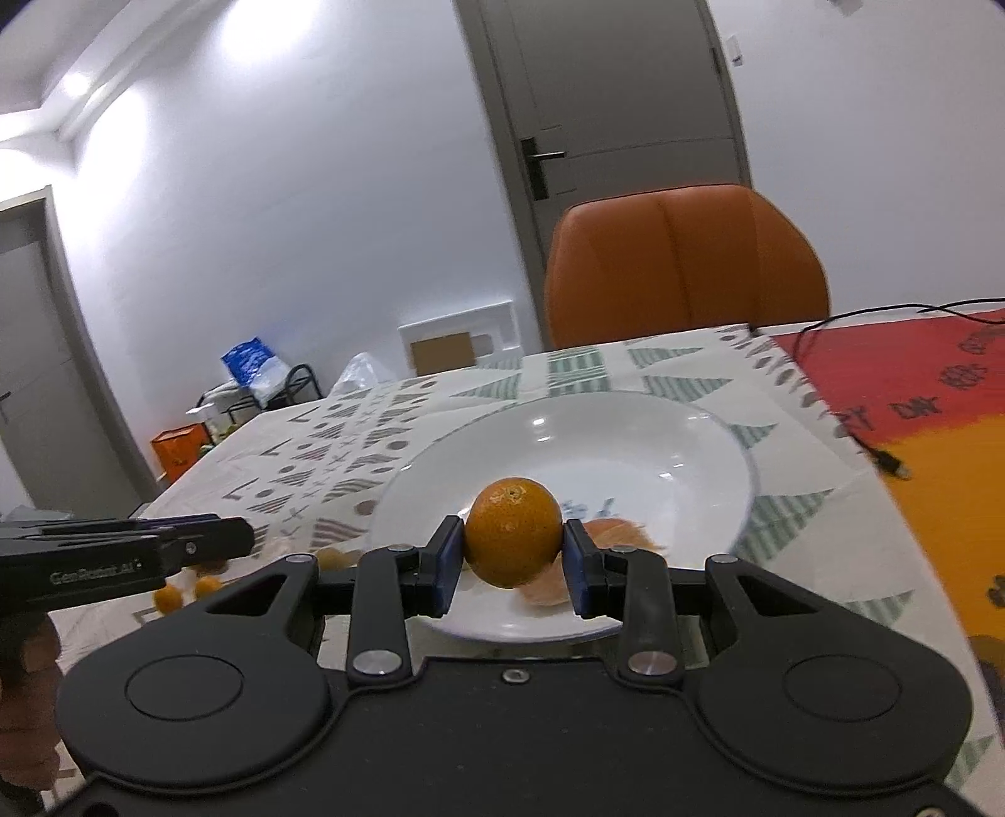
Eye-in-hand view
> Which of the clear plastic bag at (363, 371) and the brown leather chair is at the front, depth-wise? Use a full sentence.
Of the clear plastic bag at (363, 371) and the brown leather chair, the camera is closer to the brown leather chair.
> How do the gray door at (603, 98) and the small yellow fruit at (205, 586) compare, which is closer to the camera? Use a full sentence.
When the gray door at (603, 98) and the small yellow fruit at (205, 586) are compared by distance to the camera, the closer is the small yellow fruit.
